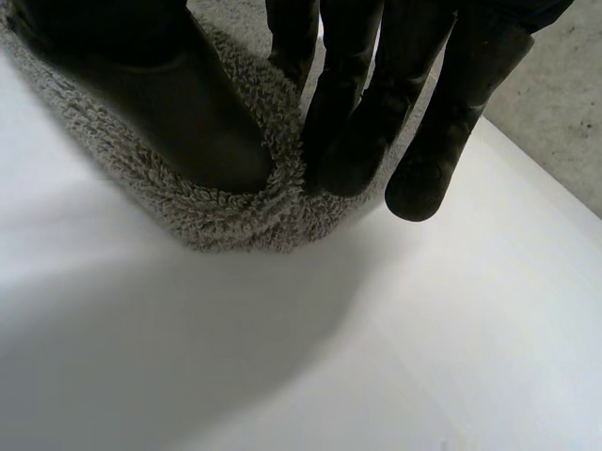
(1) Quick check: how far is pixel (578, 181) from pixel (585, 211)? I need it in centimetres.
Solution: 5.6 centimetres
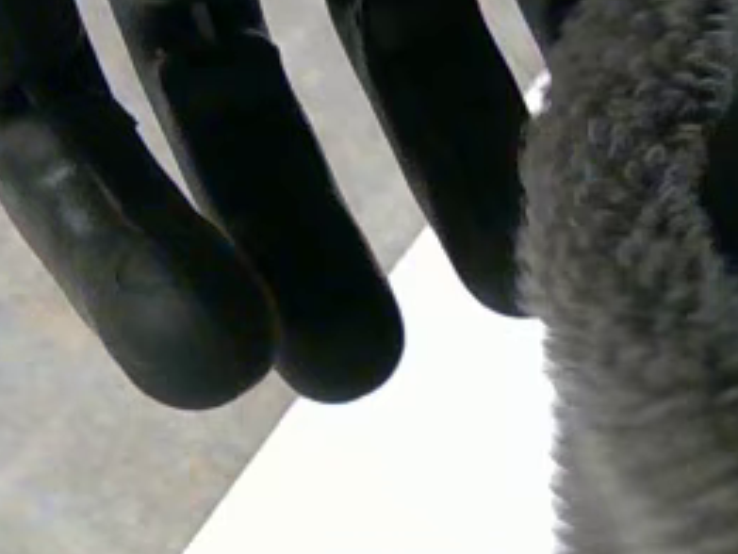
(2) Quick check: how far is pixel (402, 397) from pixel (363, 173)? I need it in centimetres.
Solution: 17.8 centimetres
